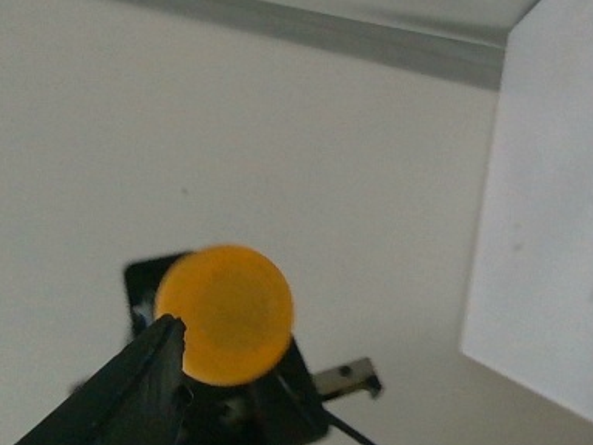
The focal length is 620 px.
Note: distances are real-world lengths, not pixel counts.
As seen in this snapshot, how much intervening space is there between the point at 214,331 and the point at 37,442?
11.2cm

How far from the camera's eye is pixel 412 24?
2.846ft

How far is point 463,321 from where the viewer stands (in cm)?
86.8

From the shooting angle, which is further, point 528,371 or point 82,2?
point 82,2

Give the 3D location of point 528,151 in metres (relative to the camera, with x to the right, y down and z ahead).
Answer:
(0.284, -0.087, 0.727)

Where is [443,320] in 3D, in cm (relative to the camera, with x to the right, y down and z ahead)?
(20.8, 13.8, 86.6)

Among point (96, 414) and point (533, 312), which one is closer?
point (96, 414)

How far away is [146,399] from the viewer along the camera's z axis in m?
0.089

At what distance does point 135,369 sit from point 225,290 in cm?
10.5

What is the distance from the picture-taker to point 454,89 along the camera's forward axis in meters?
0.885

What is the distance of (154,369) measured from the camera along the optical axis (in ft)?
0.296

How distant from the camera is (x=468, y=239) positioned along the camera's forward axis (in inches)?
34.43

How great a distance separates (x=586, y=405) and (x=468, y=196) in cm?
42.1

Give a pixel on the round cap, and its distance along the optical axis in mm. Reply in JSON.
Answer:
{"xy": [225, 315], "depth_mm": 190}

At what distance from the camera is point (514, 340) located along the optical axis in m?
0.680

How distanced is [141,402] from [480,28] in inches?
35.00

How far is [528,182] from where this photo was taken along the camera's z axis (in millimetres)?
711

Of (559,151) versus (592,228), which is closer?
(592,228)
